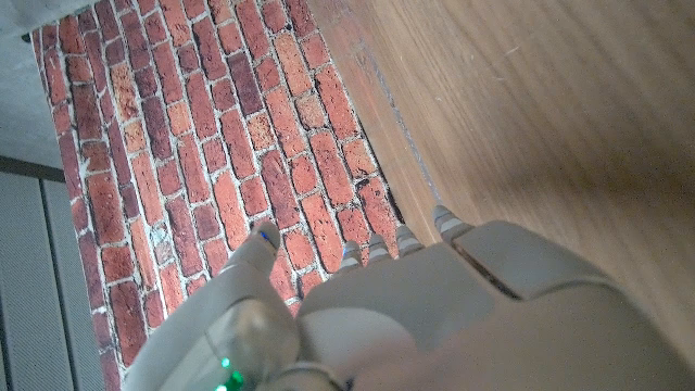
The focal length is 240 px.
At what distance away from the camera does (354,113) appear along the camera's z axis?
60.1 centimetres

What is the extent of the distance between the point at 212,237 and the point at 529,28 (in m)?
0.660

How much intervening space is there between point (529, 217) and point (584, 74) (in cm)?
8.4

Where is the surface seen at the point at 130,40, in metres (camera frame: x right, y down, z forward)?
(-0.631, -0.441, 0.721)

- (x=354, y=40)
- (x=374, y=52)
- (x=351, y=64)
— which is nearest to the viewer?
(x=374, y=52)

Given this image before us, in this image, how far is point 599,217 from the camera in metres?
0.108

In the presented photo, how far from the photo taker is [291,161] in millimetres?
602

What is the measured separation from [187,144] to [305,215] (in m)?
0.376

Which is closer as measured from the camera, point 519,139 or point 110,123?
point 519,139

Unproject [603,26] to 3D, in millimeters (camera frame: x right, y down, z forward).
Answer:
(88, -54, 81)

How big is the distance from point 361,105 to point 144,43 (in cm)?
69.7

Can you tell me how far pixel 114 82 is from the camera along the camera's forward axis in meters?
0.709

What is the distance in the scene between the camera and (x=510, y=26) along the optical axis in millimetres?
114

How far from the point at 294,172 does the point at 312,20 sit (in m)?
0.390

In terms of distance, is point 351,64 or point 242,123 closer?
point 351,64

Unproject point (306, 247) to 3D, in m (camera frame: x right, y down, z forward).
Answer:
(-0.083, 0.099, 0.570)

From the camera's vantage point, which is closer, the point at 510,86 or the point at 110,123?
the point at 510,86

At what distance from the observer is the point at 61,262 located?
104.1cm

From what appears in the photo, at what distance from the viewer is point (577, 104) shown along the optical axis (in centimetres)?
9.9

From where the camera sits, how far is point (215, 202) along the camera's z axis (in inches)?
24.19

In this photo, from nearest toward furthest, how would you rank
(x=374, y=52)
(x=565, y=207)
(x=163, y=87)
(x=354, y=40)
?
(x=565, y=207) < (x=374, y=52) < (x=354, y=40) < (x=163, y=87)

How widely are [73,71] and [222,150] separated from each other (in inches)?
22.27

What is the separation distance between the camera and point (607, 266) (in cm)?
11.4
